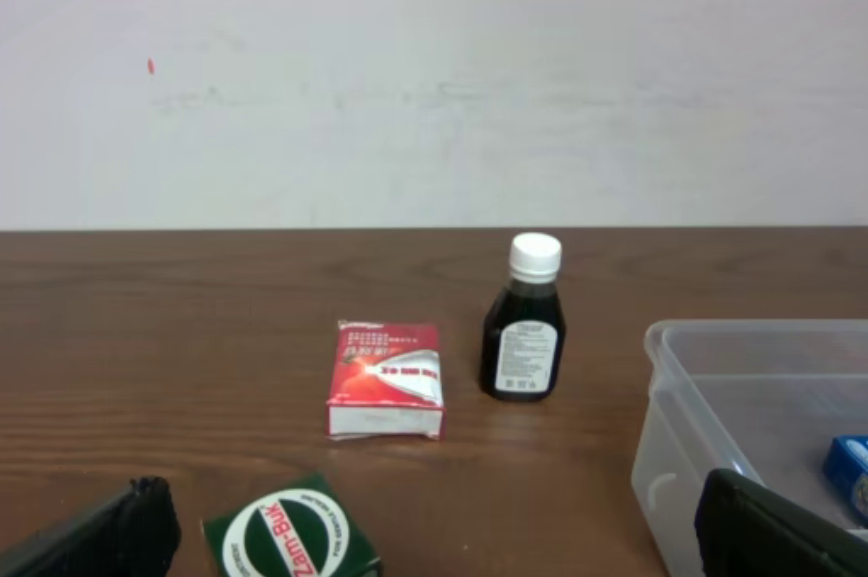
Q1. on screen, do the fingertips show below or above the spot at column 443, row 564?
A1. above

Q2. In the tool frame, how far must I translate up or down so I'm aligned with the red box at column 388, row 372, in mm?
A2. down 116

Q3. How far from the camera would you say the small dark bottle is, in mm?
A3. 341

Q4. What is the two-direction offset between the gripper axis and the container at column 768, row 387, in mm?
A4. right 182, down 93

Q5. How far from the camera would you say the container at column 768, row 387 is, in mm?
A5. 288

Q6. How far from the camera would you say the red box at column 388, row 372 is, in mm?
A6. 344

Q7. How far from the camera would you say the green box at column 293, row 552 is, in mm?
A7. 242

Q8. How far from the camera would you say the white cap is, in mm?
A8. 325

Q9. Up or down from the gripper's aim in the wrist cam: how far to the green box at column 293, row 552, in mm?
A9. down 131

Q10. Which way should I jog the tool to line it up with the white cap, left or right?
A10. right

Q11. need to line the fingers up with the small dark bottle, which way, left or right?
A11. right

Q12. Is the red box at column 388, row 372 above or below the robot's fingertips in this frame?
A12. above

